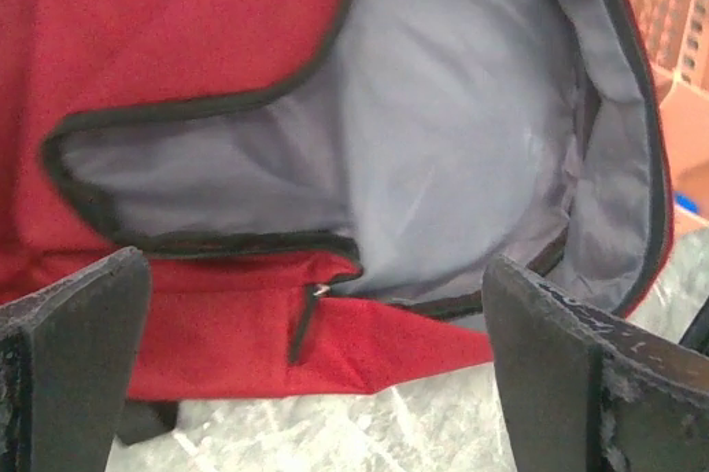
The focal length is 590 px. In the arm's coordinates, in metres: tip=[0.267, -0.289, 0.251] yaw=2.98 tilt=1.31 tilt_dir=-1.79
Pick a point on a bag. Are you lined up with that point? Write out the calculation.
Bag: at (269, 87)
Going straight down, the gripper lands at: (244, 368)
Gap right in the picture: about -0.005 m (measured in the arm's xy plane; from this camera angle, the point appears right of the landing spot)
Gap up in the picture: about 0.130 m
Picture right, in the arm's axes = (cos(yaw), sin(yaw)) = (cos(2.98), sin(2.98)) = (-0.987, 0.161)
Picture up, in the arm's axes = (-sin(yaw), cos(yaw)) = (-0.161, -0.987)
Move = gap right * picture right + gap up * picture up = -0.005 * (-0.987, 0.161) + 0.130 * (-0.161, -0.987) = (-0.016, -0.129) m
New position = tip + move = (0.267, -0.289) + (-0.016, -0.129) = (0.251, -0.418) m
Length of the move = sqrt((-0.016)^2 + (-0.129)^2) = 0.130 m
Lined up (within 0.02 m)? 0.130 >= 0.02, so no
